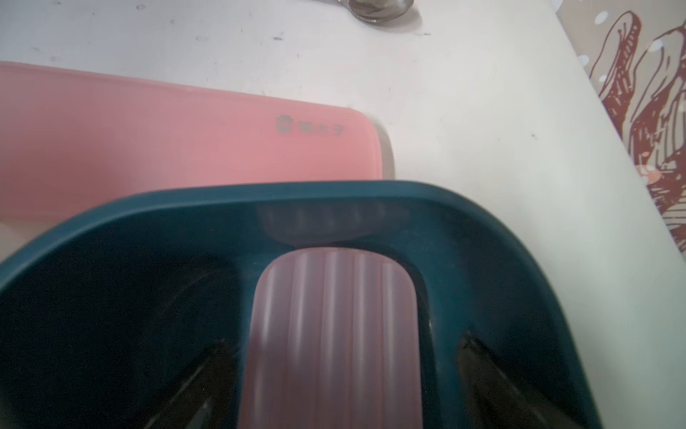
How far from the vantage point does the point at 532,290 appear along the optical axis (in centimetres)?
7.9

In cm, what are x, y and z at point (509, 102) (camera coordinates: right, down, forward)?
(13.3, -8.3, 19.3)

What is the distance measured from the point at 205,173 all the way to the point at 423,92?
0.16 metres

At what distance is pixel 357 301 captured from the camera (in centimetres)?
10.7

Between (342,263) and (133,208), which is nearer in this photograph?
(133,208)

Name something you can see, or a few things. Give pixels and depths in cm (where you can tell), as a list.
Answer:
- dark blue plastic tub (493, 268)
- ribbed pink pencil case (334, 297): 10.5 cm

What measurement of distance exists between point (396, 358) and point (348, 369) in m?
0.02

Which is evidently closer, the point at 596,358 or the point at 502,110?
the point at 596,358

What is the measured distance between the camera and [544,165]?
18.0 centimetres

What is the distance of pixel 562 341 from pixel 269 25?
229 millimetres

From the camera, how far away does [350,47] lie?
7.18 inches

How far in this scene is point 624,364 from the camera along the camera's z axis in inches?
5.68

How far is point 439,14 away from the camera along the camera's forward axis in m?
0.21

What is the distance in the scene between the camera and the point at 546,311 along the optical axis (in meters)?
0.08

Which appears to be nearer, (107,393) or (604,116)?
(107,393)

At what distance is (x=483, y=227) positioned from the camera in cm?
8.0

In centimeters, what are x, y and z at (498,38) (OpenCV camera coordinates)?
(13.8, -14.4, 21.4)
